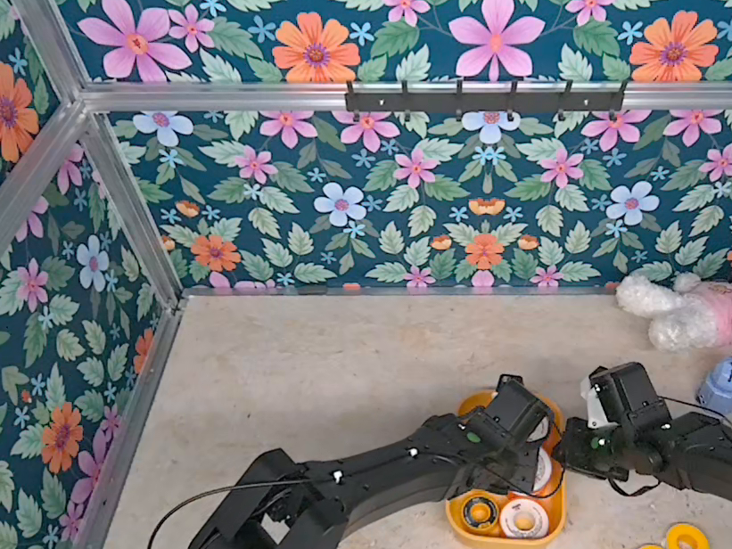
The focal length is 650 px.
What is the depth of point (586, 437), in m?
0.852
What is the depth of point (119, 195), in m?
1.069
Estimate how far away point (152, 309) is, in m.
1.222
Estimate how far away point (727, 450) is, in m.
0.625
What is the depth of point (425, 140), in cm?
102.6
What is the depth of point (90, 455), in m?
1.024
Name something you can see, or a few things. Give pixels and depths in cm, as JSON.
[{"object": "white plush toy pink shirt", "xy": [685, 313], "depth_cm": 105.5}]
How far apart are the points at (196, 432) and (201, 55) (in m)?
0.559
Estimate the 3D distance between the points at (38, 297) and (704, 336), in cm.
99.7
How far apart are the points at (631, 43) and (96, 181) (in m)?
0.837
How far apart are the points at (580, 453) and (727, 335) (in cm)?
39.8
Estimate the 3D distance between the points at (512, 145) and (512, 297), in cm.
29.9
